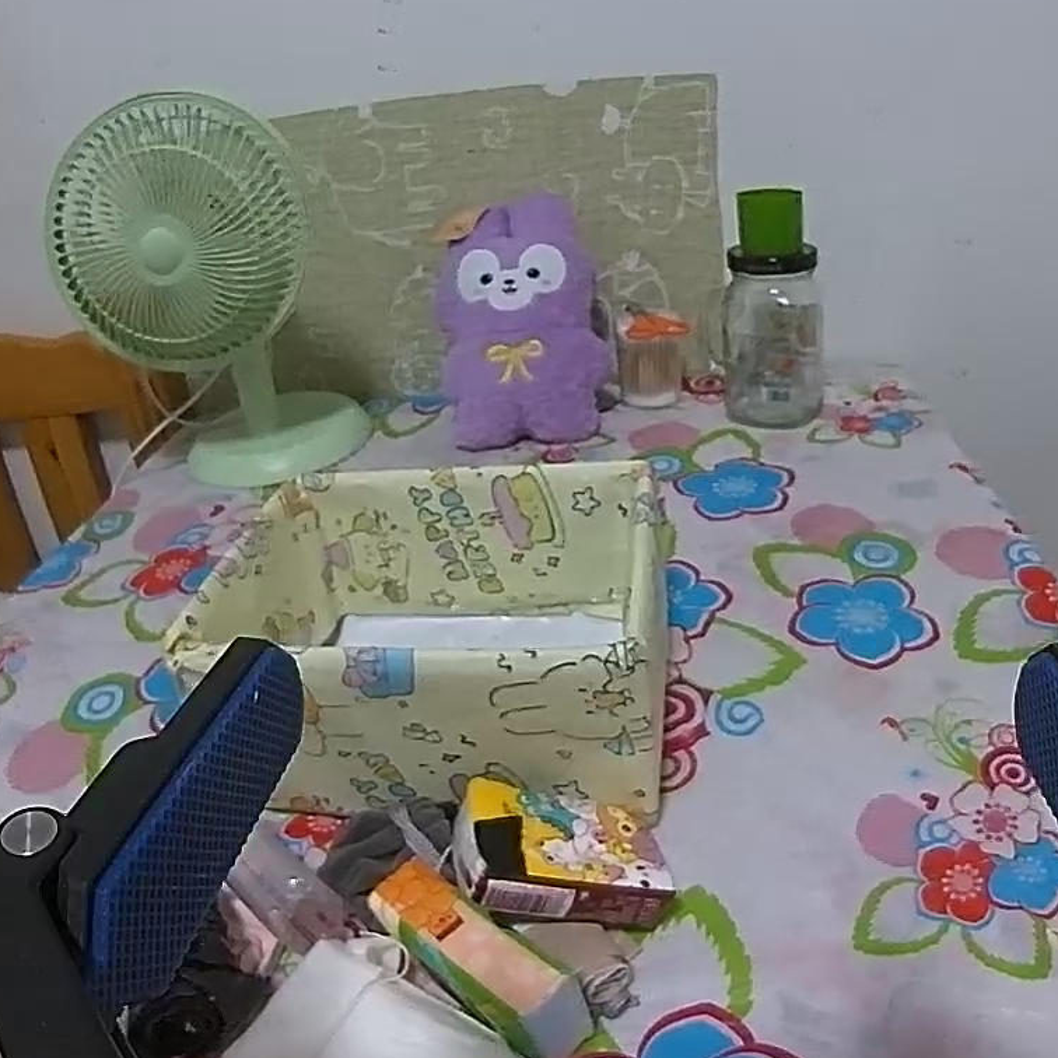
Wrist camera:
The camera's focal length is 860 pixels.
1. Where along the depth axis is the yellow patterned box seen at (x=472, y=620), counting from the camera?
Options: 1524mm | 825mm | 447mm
447mm
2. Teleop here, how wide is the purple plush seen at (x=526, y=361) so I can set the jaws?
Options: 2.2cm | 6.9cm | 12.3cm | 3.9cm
12.3cm
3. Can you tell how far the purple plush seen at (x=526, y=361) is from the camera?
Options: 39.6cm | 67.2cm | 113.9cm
67.2cm
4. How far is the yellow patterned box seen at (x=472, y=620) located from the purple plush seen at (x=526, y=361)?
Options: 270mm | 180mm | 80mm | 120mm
270mm
